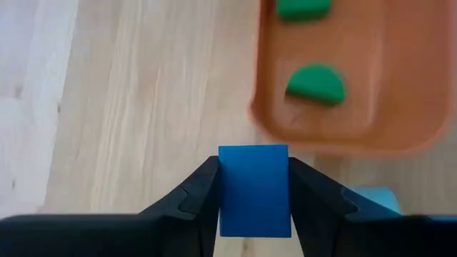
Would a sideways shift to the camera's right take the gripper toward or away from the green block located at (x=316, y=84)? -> Toward
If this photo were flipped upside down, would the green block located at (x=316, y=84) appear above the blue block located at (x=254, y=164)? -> No
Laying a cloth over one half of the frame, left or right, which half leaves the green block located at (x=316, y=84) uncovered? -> Left
